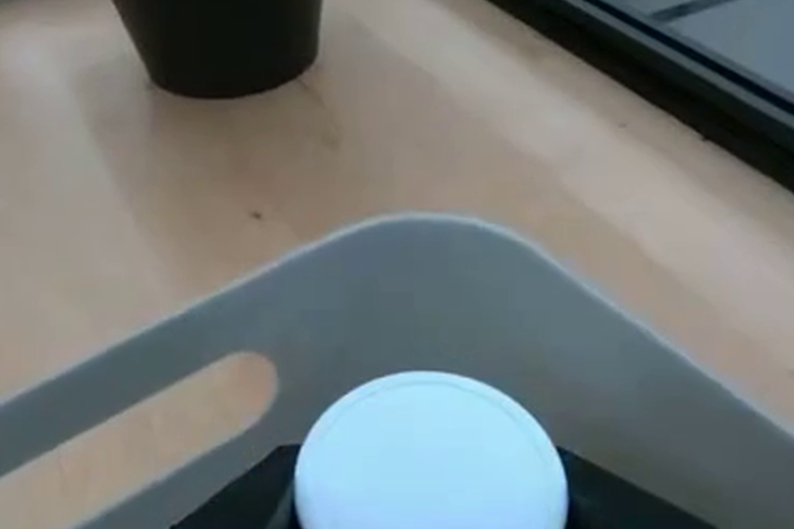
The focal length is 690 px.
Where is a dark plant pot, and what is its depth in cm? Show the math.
Pixel: (220, 22)
Endpoints: (131, 33), (316, 33)
Size in pixels = 316 - 131 = 185 px
Actual size ≈ 7.8 cm
Depth = focal length × actual size / size in pixels = 690 × 7.8 / 185 = 29.1 cm
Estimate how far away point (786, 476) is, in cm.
9.4
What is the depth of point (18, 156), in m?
0.279
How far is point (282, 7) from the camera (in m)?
0.278
